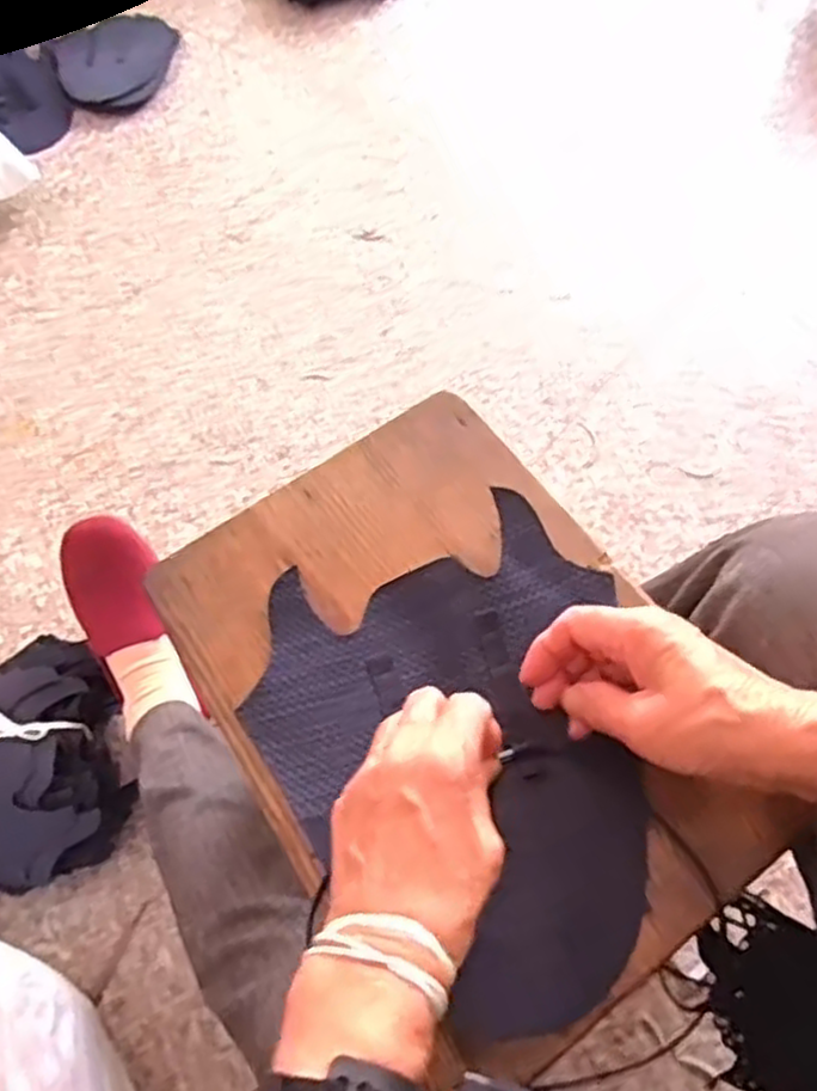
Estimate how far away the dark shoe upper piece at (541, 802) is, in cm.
42.7
